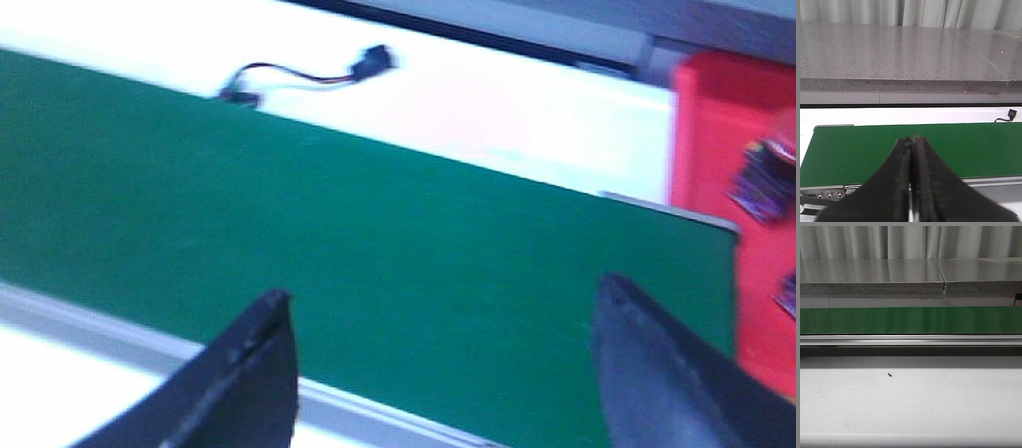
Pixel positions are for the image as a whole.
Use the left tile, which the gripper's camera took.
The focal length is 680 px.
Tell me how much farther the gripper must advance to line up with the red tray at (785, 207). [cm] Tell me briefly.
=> About 31.2 centimeters, forward only.
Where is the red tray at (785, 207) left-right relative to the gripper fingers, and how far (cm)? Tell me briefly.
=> 22.5 centimeters to the right.
